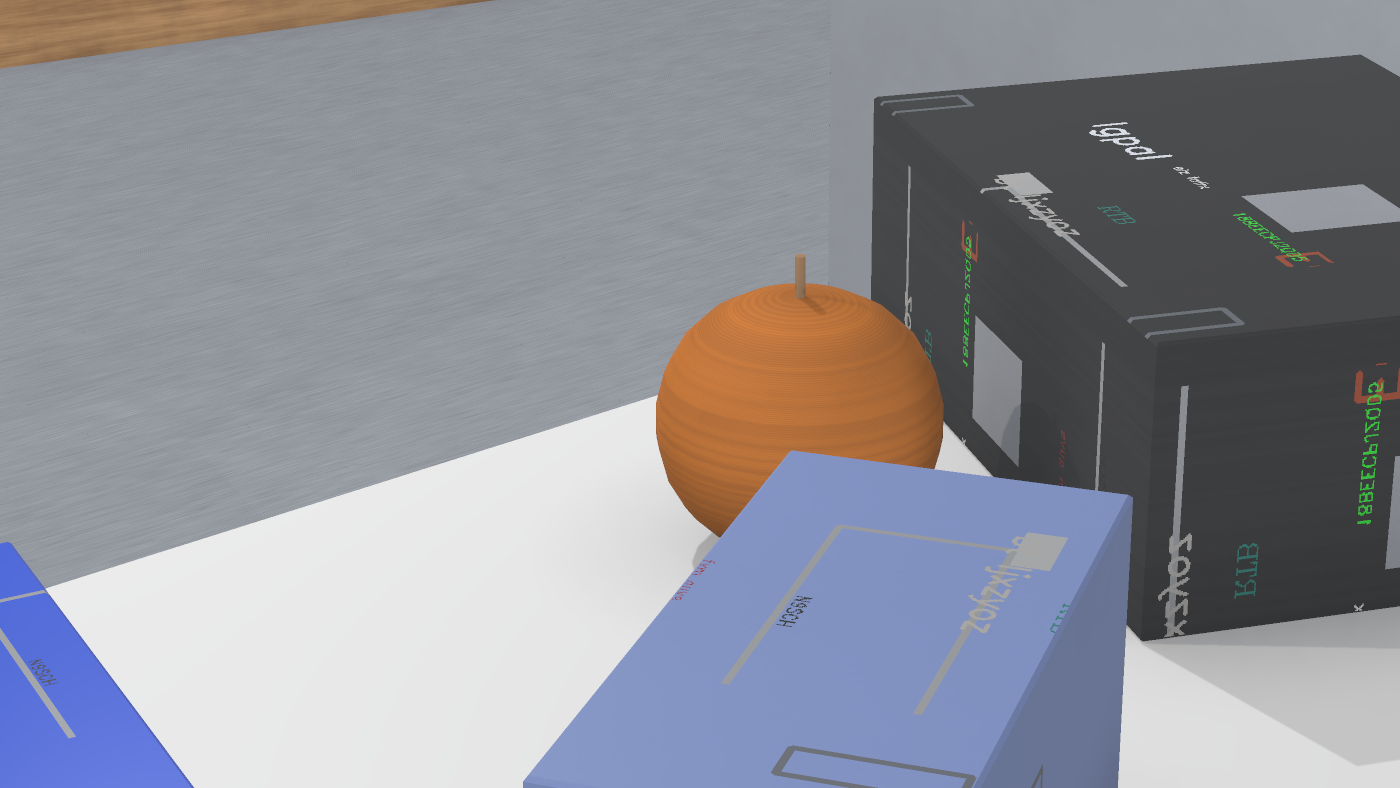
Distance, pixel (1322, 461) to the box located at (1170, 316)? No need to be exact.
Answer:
approximately 48 millimeters
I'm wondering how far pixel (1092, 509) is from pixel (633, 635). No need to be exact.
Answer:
approximately 152 millimeters
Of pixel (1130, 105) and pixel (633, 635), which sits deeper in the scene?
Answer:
pixel (1130, 105)
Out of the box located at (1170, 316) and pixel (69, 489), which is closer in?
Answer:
the box located at (1170, 316)
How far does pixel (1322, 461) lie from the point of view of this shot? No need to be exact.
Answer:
approximately 666 millimeters
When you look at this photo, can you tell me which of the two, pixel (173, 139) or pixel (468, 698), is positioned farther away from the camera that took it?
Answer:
pixel (173, 139)
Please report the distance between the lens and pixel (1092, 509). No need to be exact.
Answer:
approximately 557 millimeters
